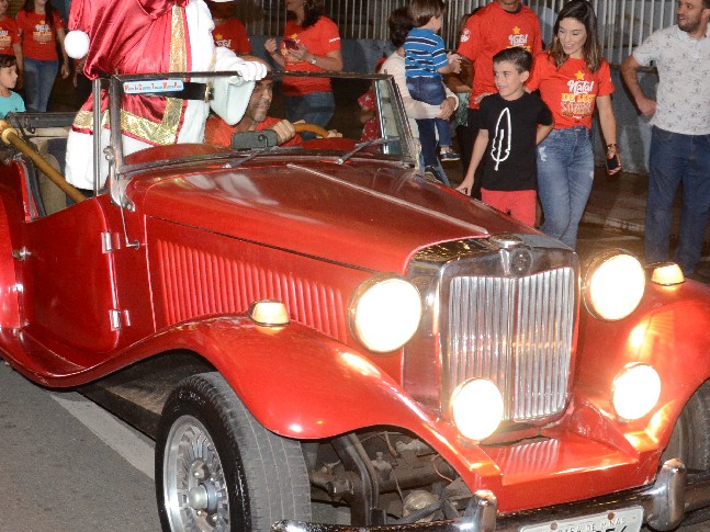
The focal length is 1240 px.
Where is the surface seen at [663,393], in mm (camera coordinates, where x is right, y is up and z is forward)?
(920, -379, 3790)

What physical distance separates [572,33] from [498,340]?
12.7ft

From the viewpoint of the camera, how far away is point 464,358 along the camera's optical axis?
11.8 ft

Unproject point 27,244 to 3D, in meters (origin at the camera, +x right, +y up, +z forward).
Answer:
(-1.41, 0.09, 5.27)

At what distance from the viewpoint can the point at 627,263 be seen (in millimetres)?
3996

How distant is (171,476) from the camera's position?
3.78m

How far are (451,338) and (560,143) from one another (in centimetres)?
380

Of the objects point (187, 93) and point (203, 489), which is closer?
point (203, 489)

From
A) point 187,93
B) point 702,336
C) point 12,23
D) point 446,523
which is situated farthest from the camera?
point 12,23

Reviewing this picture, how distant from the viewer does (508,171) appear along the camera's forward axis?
22.6ft

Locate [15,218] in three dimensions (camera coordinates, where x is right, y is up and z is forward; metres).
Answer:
(-1.51, 0.21, 5.47)

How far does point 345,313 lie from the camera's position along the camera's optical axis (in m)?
3.63

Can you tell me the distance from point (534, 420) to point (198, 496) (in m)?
1.03

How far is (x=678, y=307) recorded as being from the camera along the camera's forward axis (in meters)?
4.10

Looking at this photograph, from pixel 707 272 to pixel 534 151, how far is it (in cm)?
266

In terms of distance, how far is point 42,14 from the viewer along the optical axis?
13242 mm

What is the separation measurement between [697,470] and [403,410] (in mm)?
1125

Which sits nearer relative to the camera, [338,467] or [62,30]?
[338,467]

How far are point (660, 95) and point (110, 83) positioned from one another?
4.25 meters

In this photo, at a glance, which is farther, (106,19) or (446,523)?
(106,19)

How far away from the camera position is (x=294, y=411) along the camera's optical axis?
324 cm

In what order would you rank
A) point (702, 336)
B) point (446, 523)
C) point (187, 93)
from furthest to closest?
1. point (187, 93)
2. point (702, 336)
3. point (446, 523)

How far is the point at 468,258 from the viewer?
3567 mm
